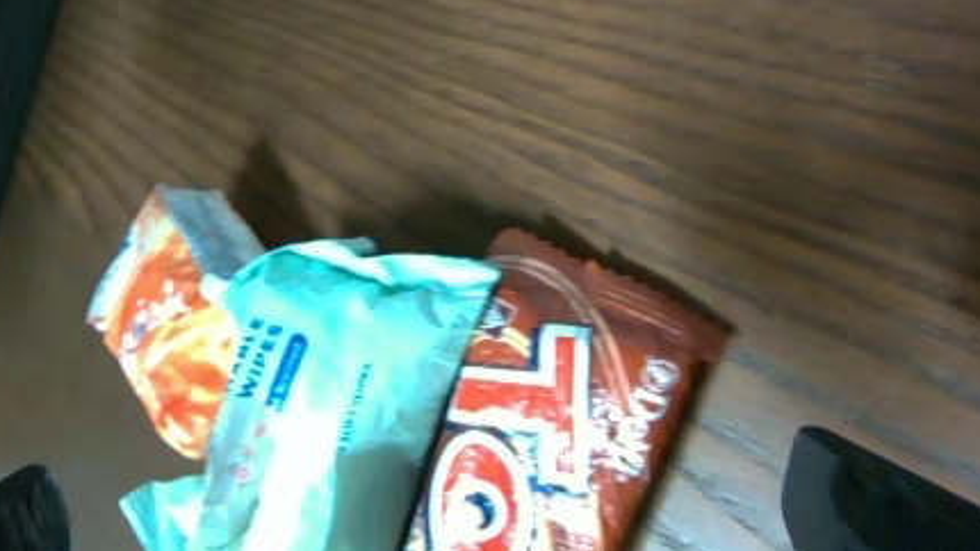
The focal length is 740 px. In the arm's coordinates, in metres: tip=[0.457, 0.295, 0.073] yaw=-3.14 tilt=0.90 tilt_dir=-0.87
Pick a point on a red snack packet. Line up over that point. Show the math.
Red snack packet: at (589, 356)
Spot straight below the gripper: (611, 480)
Gap right in the picture ~ -0.002 m
Gap up in the picture ~ 0.023 m
Picture right, in the arm's axes = (cos(yaw), sin(yaw)) = (cos(-3.14), sin(-3.14)) = (-1.000, -0.002)
Picture up, in the arm's axes = (-sin(yaw), cos(yaw)) = (0.002, -1.000)
Move = gap right * picture right + gap up * picture up = -0.002 * (-1.000, -0.002) + 0.023 * (0.002, -1.000) = (0.002, -0.023) m
Goal = tip + move = (0.457, 0.295) + (0.002, -0.023) = (0.459, 0.272) m
Length of the move = sqrt(0.002**2 + (-0.023)**2) = 0.023 m
Lined up already (within 0.02 m)? 0.023 >= 0.02, so no
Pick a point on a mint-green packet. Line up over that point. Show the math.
Mint-green packet: at (270, 531)
Spot straight below the gripper: (611, 480)
Gap right in the picture ~ -0.072 m
Gap up in the picture ~ -0.015 m
Picture right, in the arm's axes = (cos(yaw), sin(yaw)) = (cos(-3.14), sin(-3.14)) = (-1.000, -0.002)
Picture up, in the arm's axes = (-sin(yaw), cos(yaw)) = (0.002, -1.000)
Move = gap right * picture right + gap up * picture up = -0.072 * (-1.000, -0.002) + (-0.015) * (0.002, -1.000) = (0.072, 0.015) m
Goal = tip + move = (0.457, 0.295) + (0.072, 0.015) = (0.529, 0.310) m
Length of the move = sqrt(0.072**2 + 0.015**2) = 0.074 m
Lined up already (within 0.02 m)? 0.074 >= 0.02, so no
